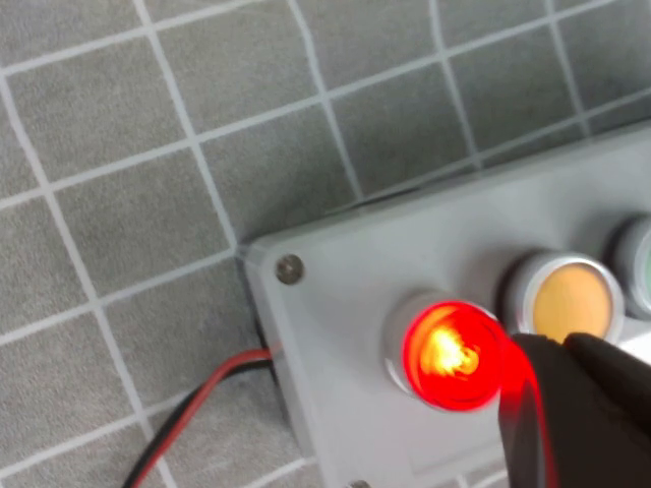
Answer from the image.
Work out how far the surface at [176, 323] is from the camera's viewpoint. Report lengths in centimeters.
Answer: about 20.4cm
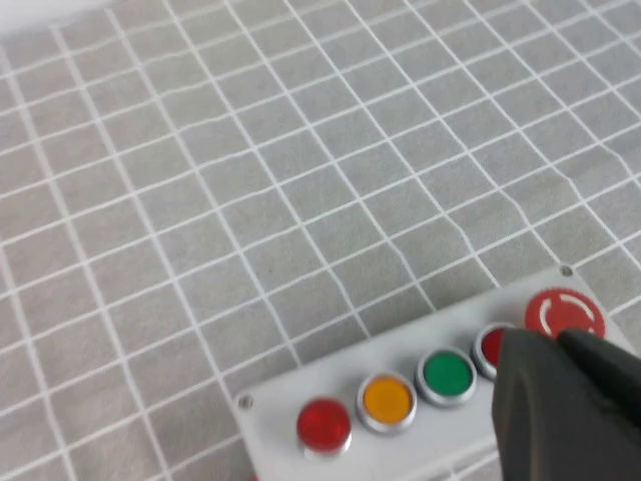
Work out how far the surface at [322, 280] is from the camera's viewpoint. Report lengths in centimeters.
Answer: about 41.2cm
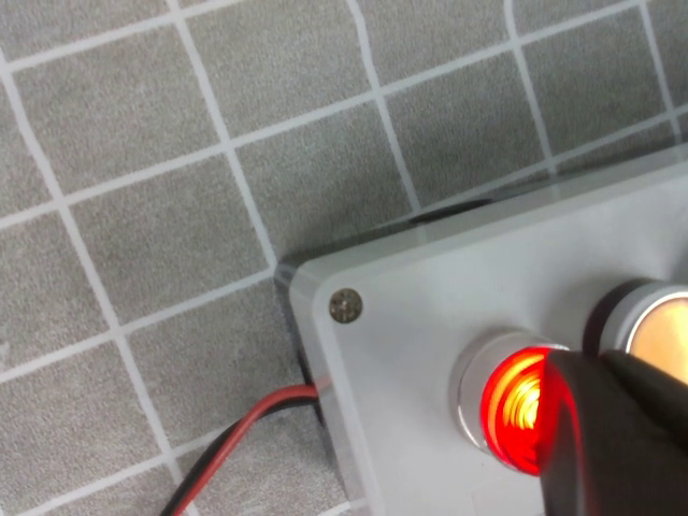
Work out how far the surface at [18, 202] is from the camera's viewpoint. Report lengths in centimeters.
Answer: about 17.7cm
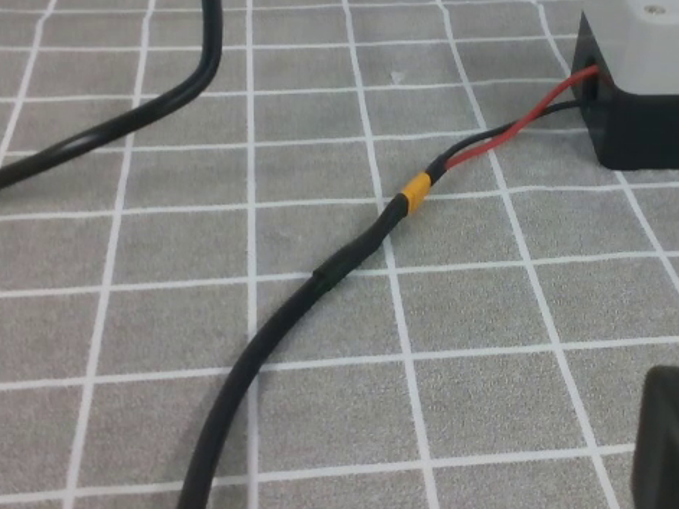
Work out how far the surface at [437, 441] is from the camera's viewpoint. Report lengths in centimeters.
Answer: about 25.6cm
